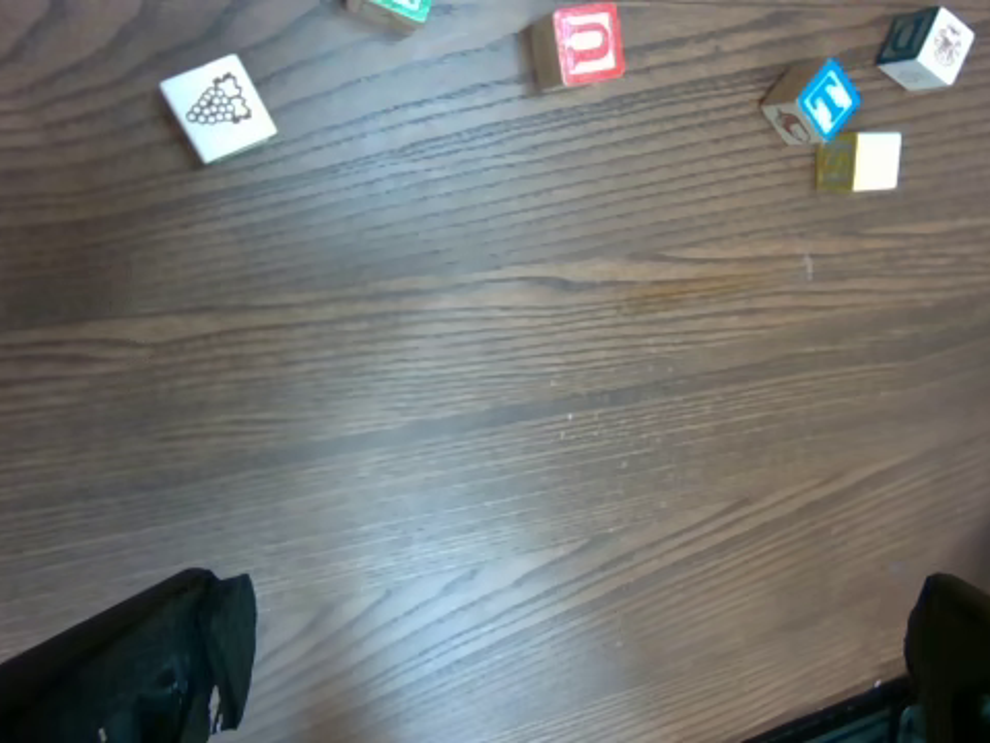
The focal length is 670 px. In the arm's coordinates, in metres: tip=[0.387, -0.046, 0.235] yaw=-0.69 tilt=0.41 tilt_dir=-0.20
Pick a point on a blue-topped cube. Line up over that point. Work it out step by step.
Blue-topped cube: at (813, 100)
Spot straight below the gripper: (360, 314)
Offset right in the image ≈ 0.224 m
Offset up in the image ≈ 0.104 m
Image right, in the arm's axes = (cos(yaw), sin(yaw)) = (cos(-0.69), sin(-0.69)) = (0.771, -0.637)
Image up, in the arm's axes = (-sin(yaw), cos(yaw)) = (0.637, 0.771)
Move = offset right * image right + offset up * image up = 0.224 * (0.771, -0.637) + 0.104 * (0.637, 0.771) = (0.239, -0.063) m
Goal = tip + move = (0.387, -0.046) + (0.239, -0.063) = (0.626, -0.109) m
Distance to move = sqrt(0.239^2 + (-0.063)^2) = 0.247 m
Lined up already (within 0.02 m)? 0.247 >= 0.02, so no
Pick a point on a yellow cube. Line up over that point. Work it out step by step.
Yellow cube: at (854, 157)
Spot straight below the gripper: (360, 314)
Offset right in the image ≈ 0.257 m
Offset up in the image ≈ 0.077 m
Image right, in the arm's axes = (cos(yaw), sin(yaw)) = (cos(-0.69), sin(-0.69)) = (0.771, -0.637)
Image up, in the arm's axes = (-sin(yaw), cos(yaw)) = (0.637, 0.771)
Move = offset right * image right + offset up * image up = 0.257 * (0.771, -0.637) + 0.077 * (0.637, 0.771) = (0.247, -0.104) m
Goal = tip + move = (0.387, -0.046) + (0.247, -0.104) = (0.634, -0.150) m
Distance to move = sqrt(0.247^2 + (-0.104)^2) = 0.268 m
Lined up already (within 0.02 m)? 0.268 >= 0.02, so no
